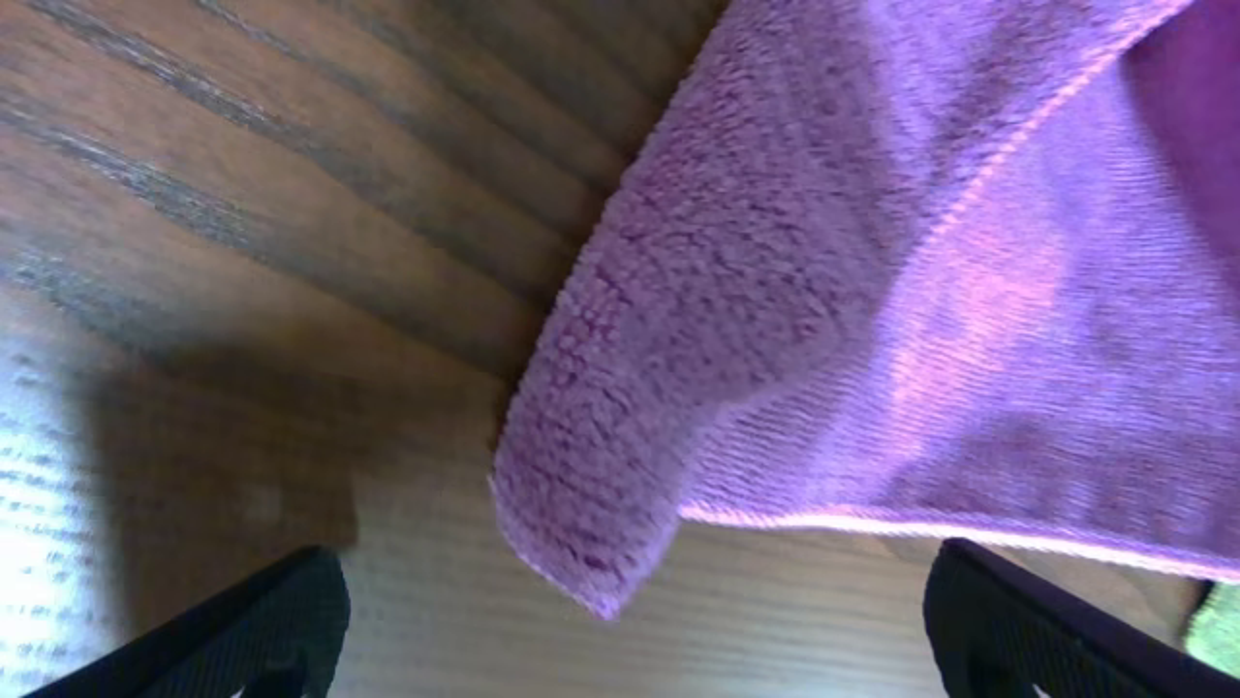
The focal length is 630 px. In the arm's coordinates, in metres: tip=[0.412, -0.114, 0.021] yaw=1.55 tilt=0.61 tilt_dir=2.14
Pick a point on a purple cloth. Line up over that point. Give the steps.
Purple cloth: at (894, 330)
Going straight down, the gripper lands at: (577, 537)
Gap right in the picture ≈ 0.085 m
Gap up in the picture ≈ 0.031 m
Picture right, in the arm's axes = (cos(yaw), sin(yaw)) = (cos(1.55), sin(1.55)) = (0.021, 1.000)
Picture up, in the arm's axes = (-sin(yaw), cos(yaw)) = (-1.000, 0.021)
Move = gap right × picture right + gap up × picture up = 0.085 × (0.021, 1.000) + 0.031 × (-1.000, 0.021) = (-0.029, 0.086) m
Goal = tip + move = (0.412, -0.114) + (-0.029, 0.086) = (0.383, -0.028) m
Length of the move = √((-0.029)² + 0.086²) = 0.091 m
Lined up before the move (within 0.02 m)? 0.091 ≥ 0.02, so no
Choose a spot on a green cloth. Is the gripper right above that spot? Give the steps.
Green cloth: at (1211, 642)
Going straight down, the gripper lands at: (577, 537)
Gap right in the picture ≈ 0.308 m
Gap up in the picture ≈ -0.117 m
Picture right, in the arm's axes = (cos(yaw), sin(yaw)) = (cos(1.55), sin(1.55)) = (0.021, 1.000)
Picture up, in the arm's axes = (-sin(yaw), cos(yaw)) = (-1.000, 0.021)
Move = gap right × picture right + gap up × picture up = 0.308 × (0.021, 1.000) + (-0.117) × (-1.000, 0.021) = (0.123, 0.306) m
Goal = tip + move = (0.412, -0.114) + (0.123, 0.306) = (0.535, 0.192) m
Length of the move = √(0.123² + 0.306²) = 0.330 m
Lined up (within 0.02 m)? 0.330 ≥ 0.02, so no
